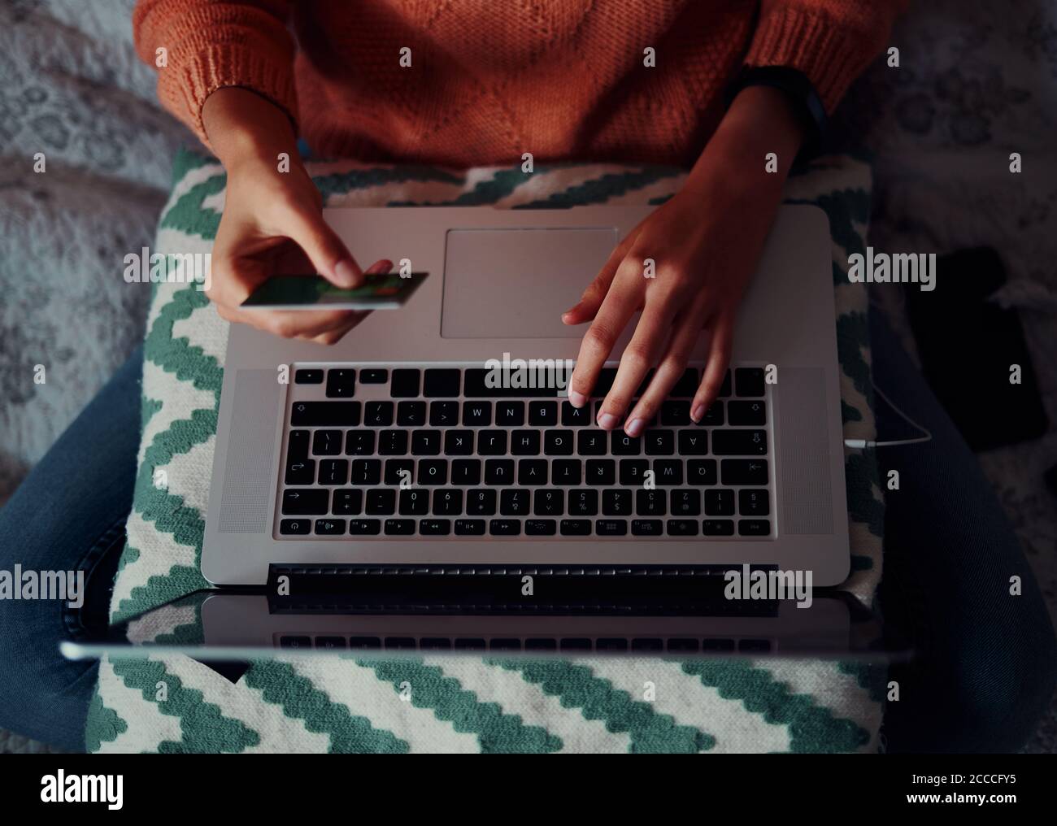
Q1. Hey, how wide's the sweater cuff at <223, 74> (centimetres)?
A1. 8.3

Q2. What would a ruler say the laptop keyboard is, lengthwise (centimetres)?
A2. 27.5

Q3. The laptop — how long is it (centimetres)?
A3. 35.2

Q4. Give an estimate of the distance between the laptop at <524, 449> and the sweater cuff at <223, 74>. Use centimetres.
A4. 29.1

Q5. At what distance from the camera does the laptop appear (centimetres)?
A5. 59.8

